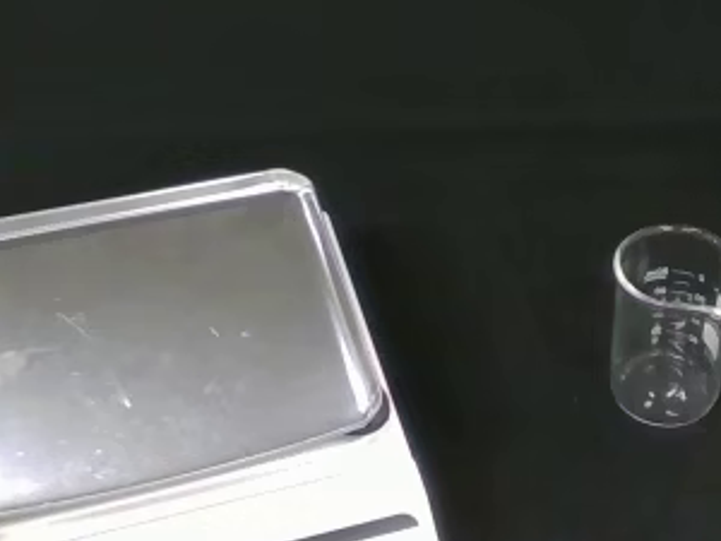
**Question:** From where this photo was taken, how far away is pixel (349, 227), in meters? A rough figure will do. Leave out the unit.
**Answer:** 0.74

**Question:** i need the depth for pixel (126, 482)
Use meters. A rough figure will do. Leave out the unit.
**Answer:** 0.54

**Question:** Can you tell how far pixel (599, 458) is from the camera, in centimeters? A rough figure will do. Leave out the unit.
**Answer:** 63

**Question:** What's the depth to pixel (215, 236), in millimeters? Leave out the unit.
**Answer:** 637

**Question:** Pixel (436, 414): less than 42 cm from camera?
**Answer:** no

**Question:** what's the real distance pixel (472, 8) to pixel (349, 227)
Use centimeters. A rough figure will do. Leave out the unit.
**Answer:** 21

